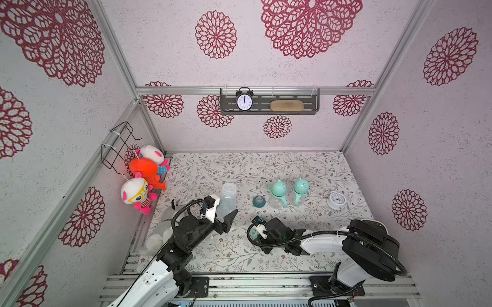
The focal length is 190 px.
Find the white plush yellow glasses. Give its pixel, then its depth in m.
(135, 191), 0.813 m
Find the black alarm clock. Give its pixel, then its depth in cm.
(244, 96), 90.7 cm
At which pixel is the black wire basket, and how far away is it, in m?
(109, 155), 0.738 m
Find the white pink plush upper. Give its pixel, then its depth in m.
(151, 152), 0.953 m
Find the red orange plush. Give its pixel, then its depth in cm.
(143, 165), 90.3 cm
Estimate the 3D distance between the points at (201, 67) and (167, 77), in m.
0.174
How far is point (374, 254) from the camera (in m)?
0.449
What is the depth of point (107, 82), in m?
0.781
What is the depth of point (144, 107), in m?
1.004
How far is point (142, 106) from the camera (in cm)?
98.8
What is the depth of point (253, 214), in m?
0.966
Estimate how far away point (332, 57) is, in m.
0.843
